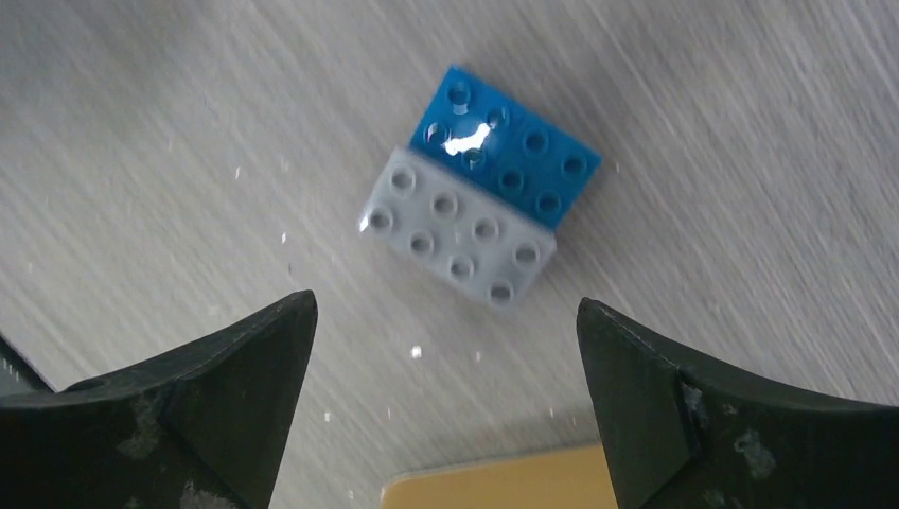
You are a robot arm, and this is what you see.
[request] left or right for the blue brick at column 497, row 145
[reply] right
[request] Tell me the along-axis distance from the gripper's tips to the blue brick at column 497, row 145. I need it in centimetres. Number only.
[reply] 5.7
